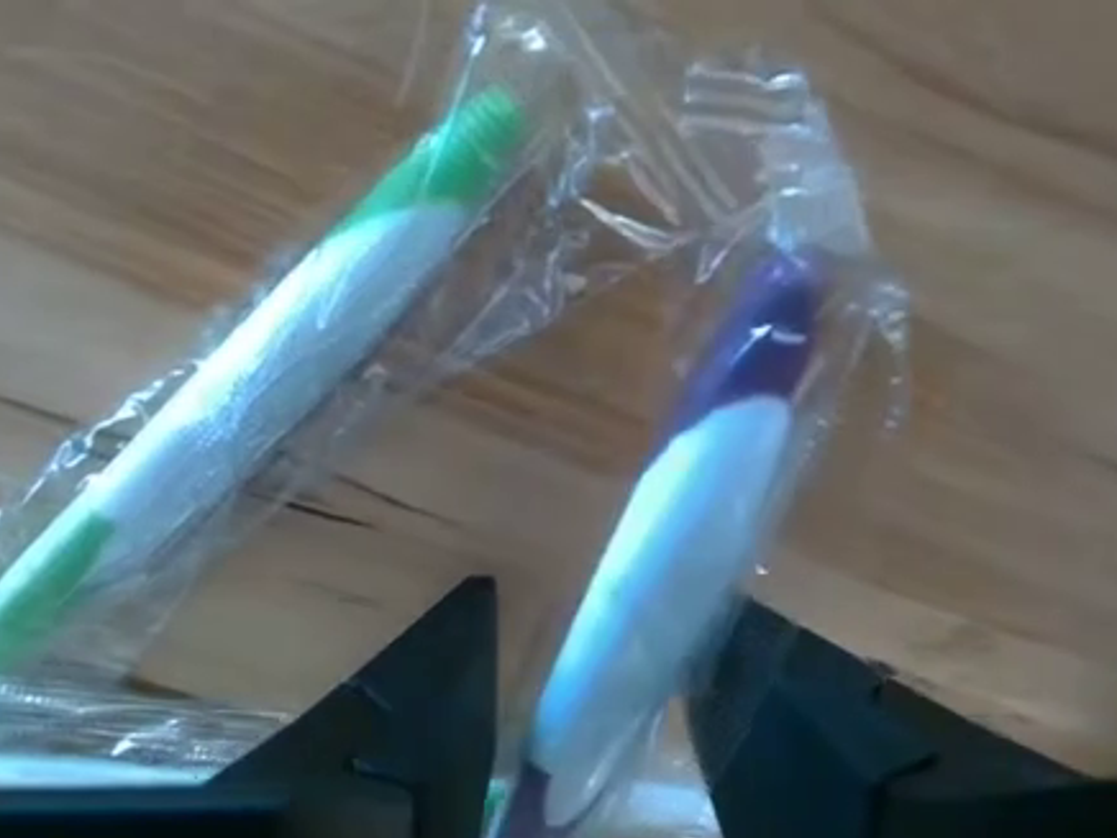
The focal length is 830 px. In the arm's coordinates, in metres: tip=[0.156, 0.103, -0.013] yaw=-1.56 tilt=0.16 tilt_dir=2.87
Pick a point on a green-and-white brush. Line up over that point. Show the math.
Green-and-white brush: pixel (236, 385)
Spot straight below the gripper: (602, 601)
Gap right in the image ≈ -0.042 m
Gap up in the image ≈ 0.032 m
Image right, in the arm's axes = (cos(yaw), sin(yaw)) = (cos(-1.56), sin(-1.56)) = (0.011, -1.000)
Image up, in the arm's axes = (-sin(yaw), cos(yaw)) = (1.000, 0.011)
Move = gap right × image right + gap up × image up = -0.042 × (0.011, -1.000) + 0.032 × (1.000, 0.011) = (0.032, 0.042) m
New position = tip + move = (0.156, 0.103) + (0.032, 0.042) = (0.188, 0.145) m
Length of the move = √(0.032² + 0.042²) = 0.053 m
Lined up already (within 0.02 m)? 0.053 ≥ 0.02, so no
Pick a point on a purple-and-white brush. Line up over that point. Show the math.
Purple-and-white brush: pixel (672, 549)
Spot straight below the gripper: (602, 601)
Gap right in the image ≈ 0.006 m
Gap up in the image ≈ 0.017 m
Image right, in the arm's axes = (cos(yaw), sin(yaw)) = (cos(-1.56), sin(-1.56)) = (0.011, -1.000)
Image up, in the arm's axes = (-sin(yaw), cos(yaw)) = (1.000, 0.011)
Move = gap right × image right + gap up × image up = 0.006 × (0.011, -1.000) + 0.017 × (1.000, 0.011) = (0.017, -0.006) m
New position = tip + move = (0.156, 0.103) + (0.017, -0.006) = (0.173, 0.097) m
Length of the move = √(0.017² + (-0.006)²) = 0.018 m
Lined up already (within 0.02 m)? 0.018 < 0.02, so yes
